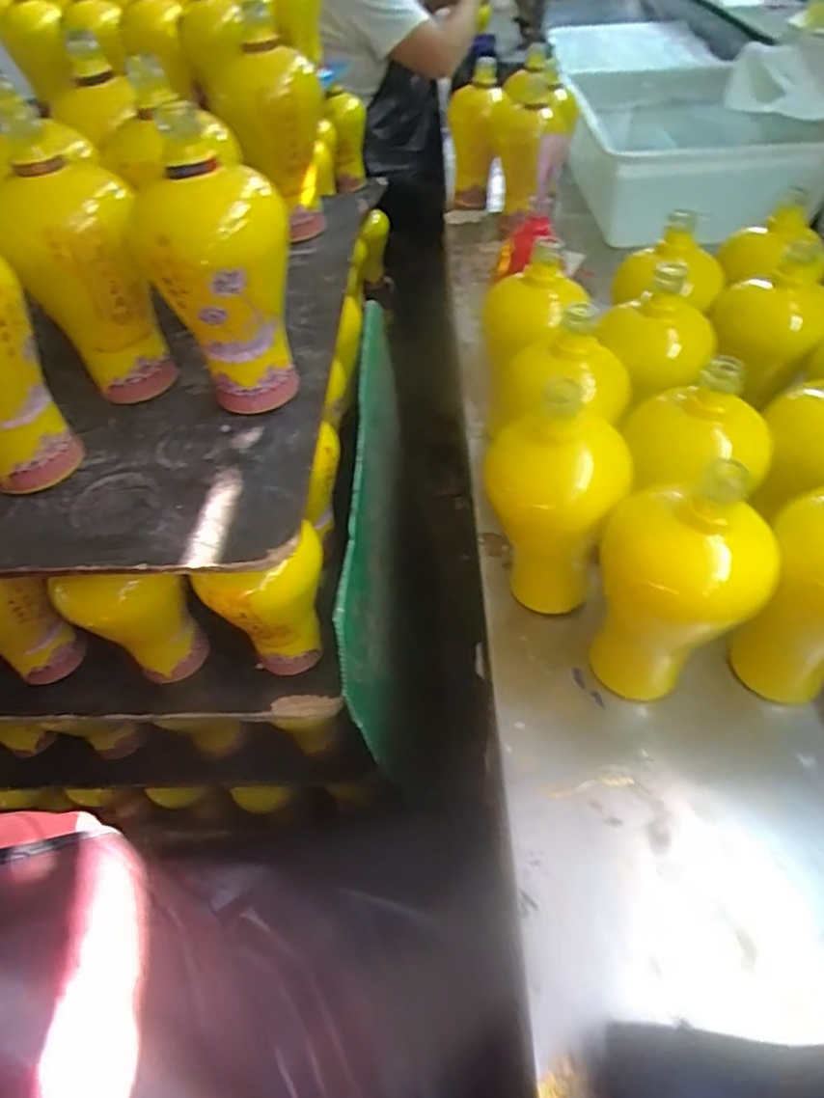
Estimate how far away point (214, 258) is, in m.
0.41
